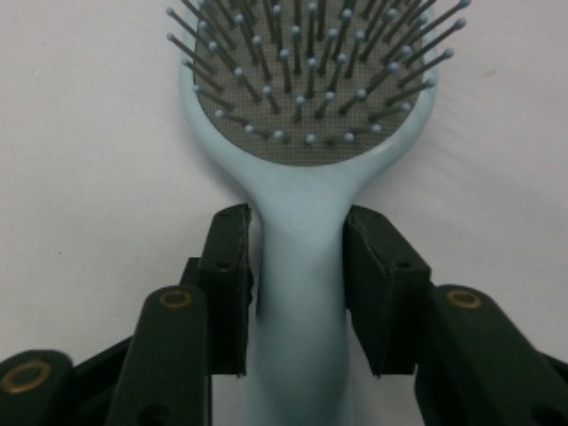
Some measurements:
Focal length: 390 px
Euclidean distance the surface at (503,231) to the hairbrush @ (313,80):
7.6 centimetres
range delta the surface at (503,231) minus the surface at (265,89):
3.1 centimetres
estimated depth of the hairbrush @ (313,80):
8.9 centimetres
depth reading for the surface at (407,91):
8.9 centimetres
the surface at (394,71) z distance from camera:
8.8 centimetres
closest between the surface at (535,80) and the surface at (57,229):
The surface at (57,229)
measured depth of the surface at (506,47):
13.3 centimetres
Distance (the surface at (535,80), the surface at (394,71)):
7.3 centimetres
